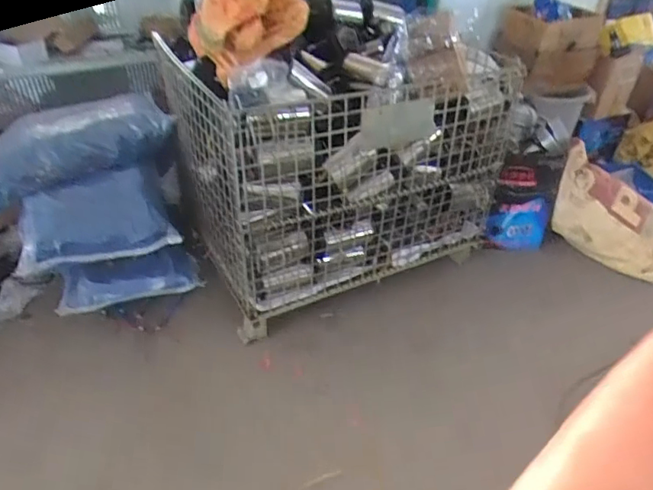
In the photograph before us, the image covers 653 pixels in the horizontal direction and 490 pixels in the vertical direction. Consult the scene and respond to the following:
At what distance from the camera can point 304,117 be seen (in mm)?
1294

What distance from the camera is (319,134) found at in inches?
52.27

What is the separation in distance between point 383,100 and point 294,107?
323mm

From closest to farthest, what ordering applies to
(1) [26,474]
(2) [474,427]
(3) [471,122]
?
(1) [26,474], (3) [471,122], (2) [474,427]

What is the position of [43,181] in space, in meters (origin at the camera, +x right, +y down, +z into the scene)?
(-0.792, -0.179, 1.465)

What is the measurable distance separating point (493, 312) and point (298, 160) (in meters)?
1.118

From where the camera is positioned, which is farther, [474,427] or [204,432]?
[474,427]

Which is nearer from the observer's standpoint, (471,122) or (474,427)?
(471,122)

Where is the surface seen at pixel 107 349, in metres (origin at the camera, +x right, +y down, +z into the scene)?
(-0.683, 0.325, 1.620)

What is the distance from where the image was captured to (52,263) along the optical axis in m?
1.516

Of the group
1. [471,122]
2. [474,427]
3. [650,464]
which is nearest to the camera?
[650,464]

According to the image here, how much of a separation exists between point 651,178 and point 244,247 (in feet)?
6.171

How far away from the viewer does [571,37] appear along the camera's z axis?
214.2 cm

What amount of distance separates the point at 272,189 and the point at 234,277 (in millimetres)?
394

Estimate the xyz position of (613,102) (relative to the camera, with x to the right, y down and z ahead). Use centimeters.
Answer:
(136.7, -67.7, 237.2)

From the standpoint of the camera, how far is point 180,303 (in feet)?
5.705

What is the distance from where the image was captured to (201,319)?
1.705 metres

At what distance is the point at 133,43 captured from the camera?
1.851 metres

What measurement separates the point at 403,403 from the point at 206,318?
78.5 centimetres

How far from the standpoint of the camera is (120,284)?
1.633 meters

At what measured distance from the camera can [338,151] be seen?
4.562ft

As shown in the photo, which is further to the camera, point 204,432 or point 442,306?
point 442,306

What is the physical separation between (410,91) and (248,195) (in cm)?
53.8
